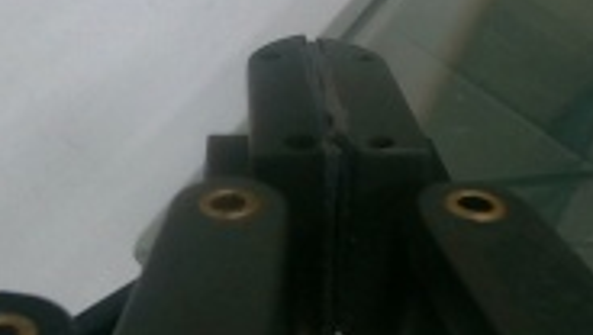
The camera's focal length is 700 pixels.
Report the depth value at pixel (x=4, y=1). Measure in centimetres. Around 22 cm.
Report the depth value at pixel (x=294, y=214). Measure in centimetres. Around 9 cm.
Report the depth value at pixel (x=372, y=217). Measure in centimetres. Around 9 cm.
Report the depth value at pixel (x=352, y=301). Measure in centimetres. Around 9 cm.
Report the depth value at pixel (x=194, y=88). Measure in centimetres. Around 22 cm.
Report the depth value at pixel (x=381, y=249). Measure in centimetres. Around 9 cm.
